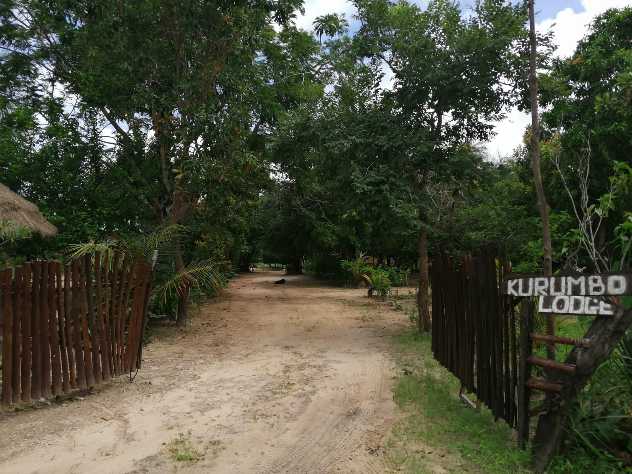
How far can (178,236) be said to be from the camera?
8633 millimetres

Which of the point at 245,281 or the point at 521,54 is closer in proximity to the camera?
the point at 521,54

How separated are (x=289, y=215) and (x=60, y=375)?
1755 cm

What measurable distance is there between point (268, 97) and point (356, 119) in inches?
150

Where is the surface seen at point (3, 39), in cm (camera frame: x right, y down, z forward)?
(-808, -511, 1107)

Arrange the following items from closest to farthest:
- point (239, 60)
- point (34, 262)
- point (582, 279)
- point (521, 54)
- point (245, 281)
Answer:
1. point (582, 279)
2. point (34, 262)
3. point (521, 54)
4. point (239, 60)
5. point (245, 281)

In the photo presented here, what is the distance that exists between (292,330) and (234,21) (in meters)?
6.77

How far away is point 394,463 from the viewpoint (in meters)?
3.41

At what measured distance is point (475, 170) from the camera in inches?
337

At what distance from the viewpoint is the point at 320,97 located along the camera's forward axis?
11195 millimetres

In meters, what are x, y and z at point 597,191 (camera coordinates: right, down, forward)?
(6.69, -1.08, 10.16)

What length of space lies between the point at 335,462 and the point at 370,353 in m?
4.04

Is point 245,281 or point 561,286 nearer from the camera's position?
point 561,286

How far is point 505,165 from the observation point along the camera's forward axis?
9.38m

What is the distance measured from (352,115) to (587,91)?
5636 millimetres

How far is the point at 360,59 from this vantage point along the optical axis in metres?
9.36

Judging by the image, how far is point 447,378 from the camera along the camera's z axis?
5.60 meters

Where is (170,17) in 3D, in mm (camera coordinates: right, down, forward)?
(-2957, -4478, 8711)

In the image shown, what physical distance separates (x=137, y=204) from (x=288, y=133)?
401cm

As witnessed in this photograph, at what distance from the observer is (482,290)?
3879mm

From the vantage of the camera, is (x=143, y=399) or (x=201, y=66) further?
(x=201, y=66)

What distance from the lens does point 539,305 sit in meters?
3.18

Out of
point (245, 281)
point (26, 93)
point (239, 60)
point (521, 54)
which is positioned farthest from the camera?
point (245, 281)
